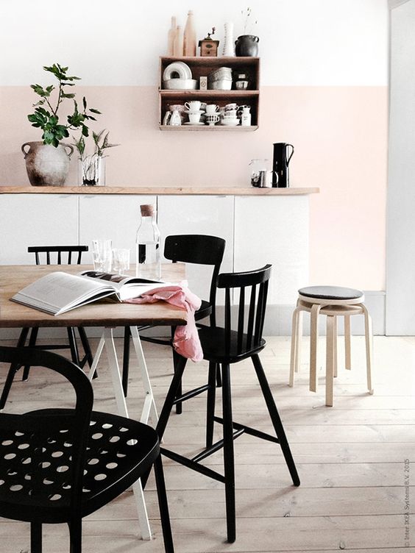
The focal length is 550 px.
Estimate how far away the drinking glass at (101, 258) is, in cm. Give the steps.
Edges: (102, 239), (102, 272)
Actual size ≈ 13.0 cm
Size in pixels = 272 - 239 = 33 px
Distance = focal length × actual size / size in pixels = 550 × 13.0 / 33 = 216.7 cm
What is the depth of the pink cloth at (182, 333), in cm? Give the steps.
Edges: (137, 296), (201, 360)
Actual size ≈ 27.1 cm
Size in pixels = √((201 - 137)² + (360 - 296)²) = 91 px
Distance = focal length × actual size / size in pixels = 550 × 27.1 / 91 = 163.8 cm
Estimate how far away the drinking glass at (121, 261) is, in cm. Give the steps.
Edges: (121, 248), (121, 274)
Actual size ≈ 10.5 cm
Size in pixels = 274 - 248 = 26 px
Distance = focal length × actual size / size in pixels = 550 × 10.5 / 26 = 222.1 cm
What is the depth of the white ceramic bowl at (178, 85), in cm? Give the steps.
Edges: (163, 84), (196, 84)
Actual size ≈ 25.5 cm
Size in pixels = 196 - 163 = 33 px
Distance = focal length × actual size / size in pixels = 550 × 25.5 / 33 = 425.0 cm
